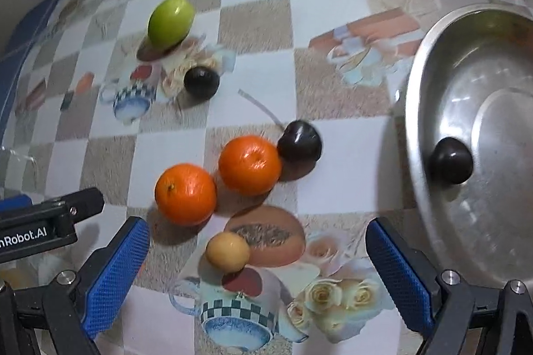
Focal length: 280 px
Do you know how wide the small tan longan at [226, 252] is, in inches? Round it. The small tan longan at [226, 252] measures 1 in across.
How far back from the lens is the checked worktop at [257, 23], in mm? The checked worktop at [257, 23] is at a depth of 224 mm.
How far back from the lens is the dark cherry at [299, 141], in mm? The dark cherry at [299, 141] is at a depth of 161 mm.
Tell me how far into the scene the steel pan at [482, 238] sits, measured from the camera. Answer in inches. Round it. Relative to the camera, the steel pan at [482, 238] sits at a depth of 5 in.
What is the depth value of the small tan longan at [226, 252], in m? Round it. The z-distance from the camera to the small tan longan at [226, 252] is 0.15 m.
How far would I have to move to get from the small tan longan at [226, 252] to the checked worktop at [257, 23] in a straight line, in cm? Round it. The Euclidean distance from the small tan longan at [226, 252] to the checked worktop at [257, 23] measures 18 cm.
